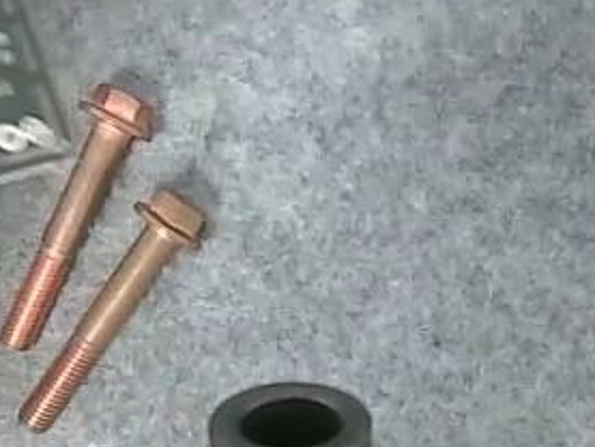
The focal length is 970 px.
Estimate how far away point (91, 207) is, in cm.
26.1
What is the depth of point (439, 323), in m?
0.265
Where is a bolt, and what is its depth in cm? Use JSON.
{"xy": [172, 224], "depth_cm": 25.3}
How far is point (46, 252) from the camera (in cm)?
26.1
